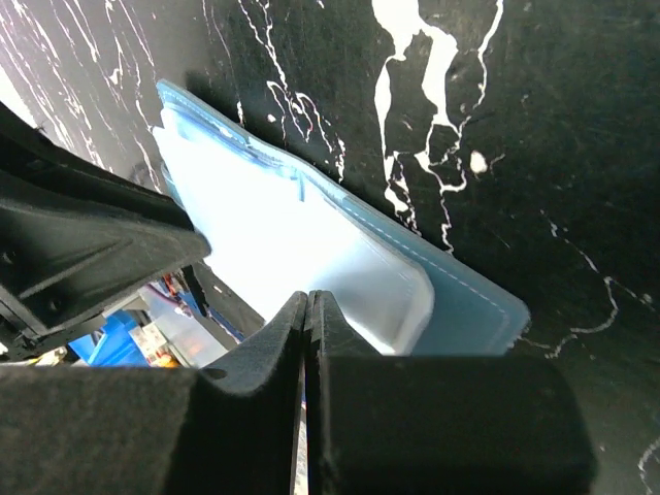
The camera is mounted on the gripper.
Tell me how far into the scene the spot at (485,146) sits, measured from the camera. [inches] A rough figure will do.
Depth: 3 inches.

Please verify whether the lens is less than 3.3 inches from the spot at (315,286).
no

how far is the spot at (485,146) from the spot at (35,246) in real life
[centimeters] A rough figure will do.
Just about 18 centimeters.

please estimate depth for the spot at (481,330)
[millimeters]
108 millimeters.

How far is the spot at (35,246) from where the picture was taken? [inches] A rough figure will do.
Approximately 7 inches.

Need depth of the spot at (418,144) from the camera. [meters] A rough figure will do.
0.09 meters from the camera.

